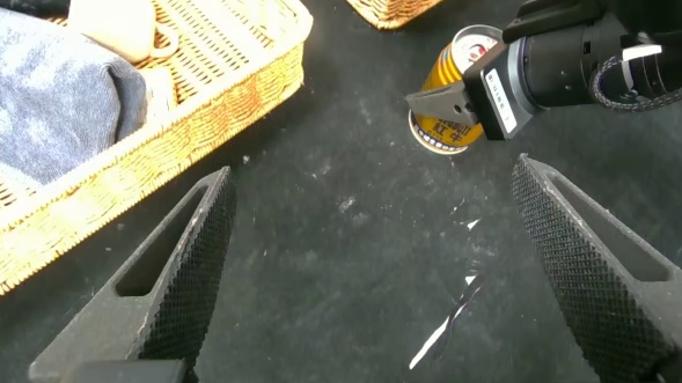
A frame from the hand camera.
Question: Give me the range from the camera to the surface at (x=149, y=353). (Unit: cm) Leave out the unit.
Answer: 6.9

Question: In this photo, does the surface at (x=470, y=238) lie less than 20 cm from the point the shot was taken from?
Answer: No

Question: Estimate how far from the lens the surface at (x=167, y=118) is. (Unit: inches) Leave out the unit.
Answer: 9.2

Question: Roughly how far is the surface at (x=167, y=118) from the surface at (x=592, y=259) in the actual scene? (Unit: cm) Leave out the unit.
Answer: 23.3

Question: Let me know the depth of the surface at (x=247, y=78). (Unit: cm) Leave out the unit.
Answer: 26.2

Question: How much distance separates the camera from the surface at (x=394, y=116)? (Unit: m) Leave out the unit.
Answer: 0.343

